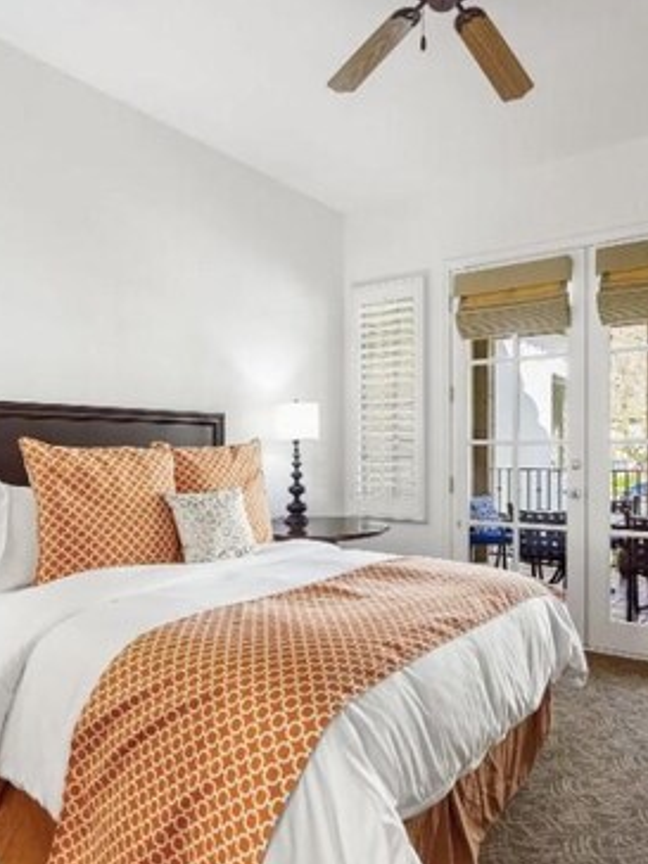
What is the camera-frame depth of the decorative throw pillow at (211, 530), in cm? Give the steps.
Edges: (202, 491), (222, 560)
Real span across the line of sight ≈ 28.2 cm
Span in the image = √((222 - 202)² + (560 - 491)²) = 72 px
Focal length ≈ 690 px
Distance = focal length × real span / span in the image = 690 × 28.2 / 72 = 270.2 cm
